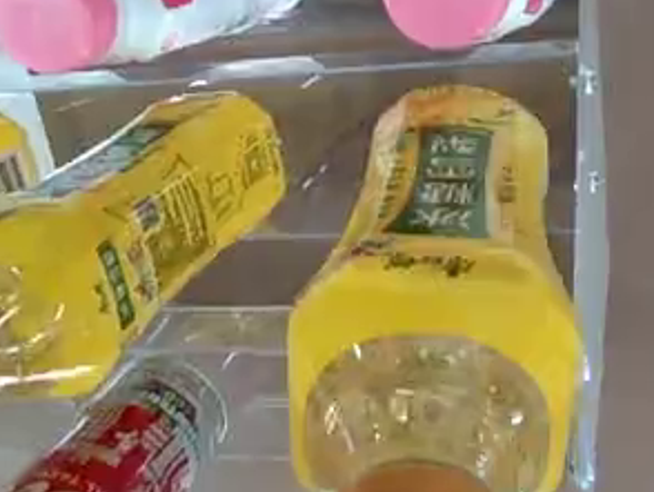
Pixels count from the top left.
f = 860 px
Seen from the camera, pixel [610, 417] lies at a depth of 53 centimetres.
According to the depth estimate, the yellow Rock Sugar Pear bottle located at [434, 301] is 17 centimetres from the camera.
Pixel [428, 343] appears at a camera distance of 16 centimetres.
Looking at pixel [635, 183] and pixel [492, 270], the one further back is pixel [635, 183].
